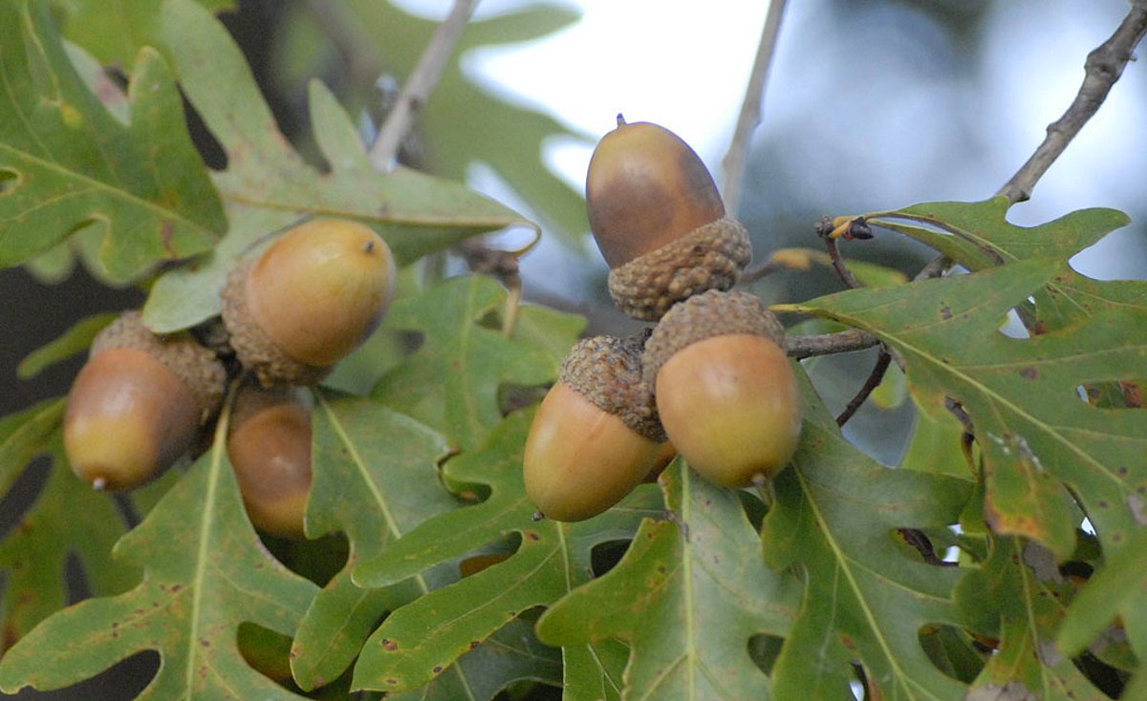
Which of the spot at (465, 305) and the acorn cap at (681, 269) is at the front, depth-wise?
acorn cap at (681, 269)

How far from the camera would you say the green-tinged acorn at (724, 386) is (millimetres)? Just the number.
185

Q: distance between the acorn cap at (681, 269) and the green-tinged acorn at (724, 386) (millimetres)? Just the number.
24

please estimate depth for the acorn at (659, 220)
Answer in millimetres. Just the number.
206

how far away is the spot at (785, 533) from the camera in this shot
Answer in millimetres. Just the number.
190

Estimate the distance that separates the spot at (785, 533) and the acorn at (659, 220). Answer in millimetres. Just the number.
43

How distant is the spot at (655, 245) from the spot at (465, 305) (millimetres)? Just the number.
65

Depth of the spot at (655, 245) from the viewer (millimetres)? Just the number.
206

